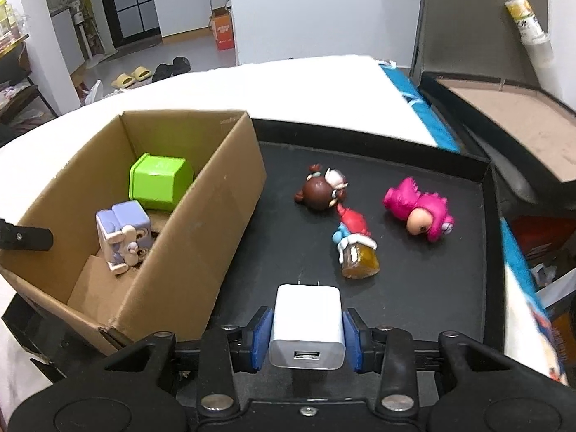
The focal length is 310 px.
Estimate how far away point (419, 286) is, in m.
0.24
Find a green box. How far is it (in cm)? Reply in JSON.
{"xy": [160, 180], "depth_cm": 26.1}
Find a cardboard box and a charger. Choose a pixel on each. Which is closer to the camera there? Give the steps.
Cardboard box: at (172, 292), depth ≈ 16.3 cm
Charger: at (307, 324), depth ≈ 12.3 cm
Depths: 12.3 < 16.3
Closer to the camera: charger
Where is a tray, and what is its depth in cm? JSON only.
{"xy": [426, 290], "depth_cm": 24.1}
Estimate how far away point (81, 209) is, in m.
0.23
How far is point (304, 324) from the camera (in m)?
0.12
